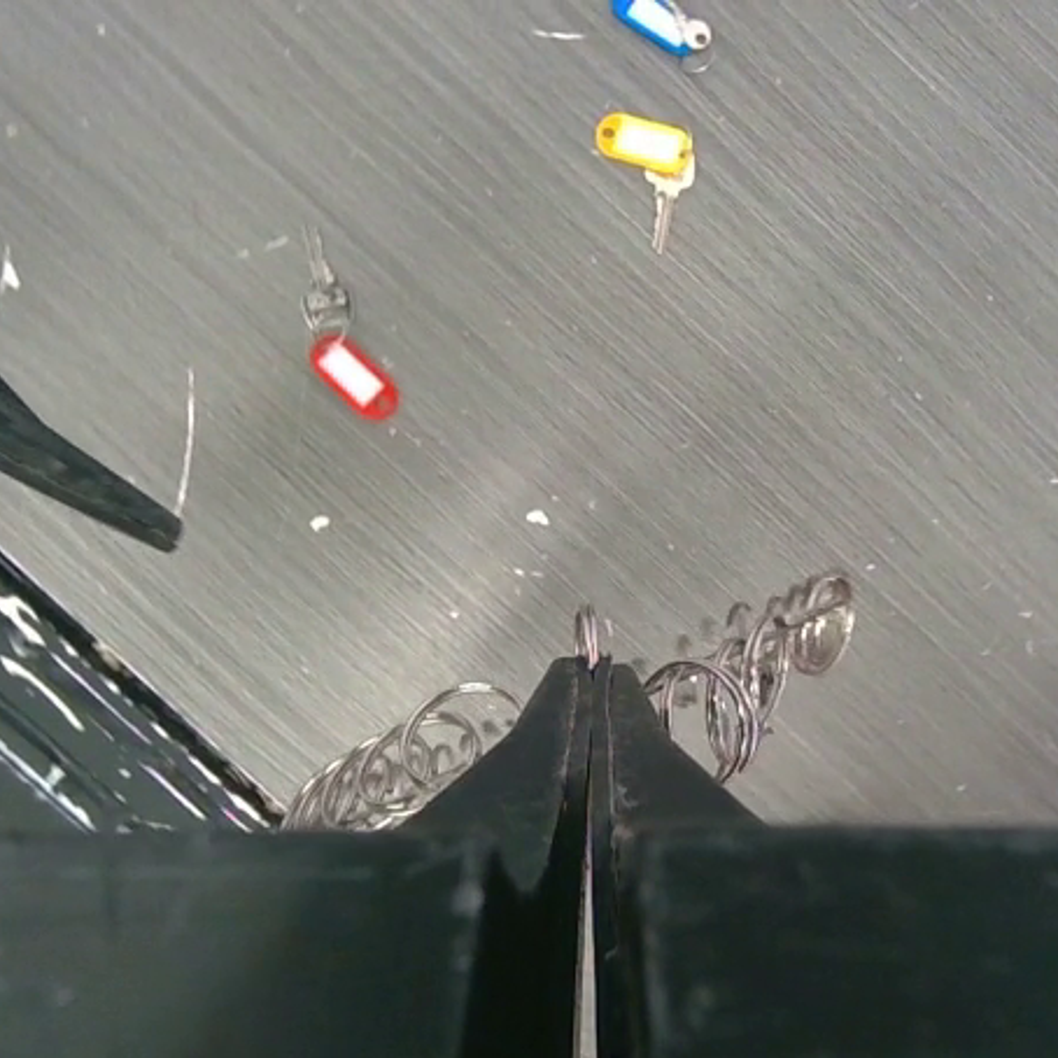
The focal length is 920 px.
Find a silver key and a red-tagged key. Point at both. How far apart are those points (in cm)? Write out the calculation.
Silver key: pixel (667, 185), depth ≈ 45.7 cm
Red-tagged key: pixel (341, 362), depth ≈ 44.4 cm
Offset across the image ≈ 18.4 cm
Depth offset = 45.7 − 44.4 = 1.3 cm
Distance = √(offset across the image² + depth offset²) = √(18.4² + 1.3²) = 18.4 cm
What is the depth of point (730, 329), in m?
0.46
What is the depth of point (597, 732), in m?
0.11
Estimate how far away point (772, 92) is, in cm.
46.2
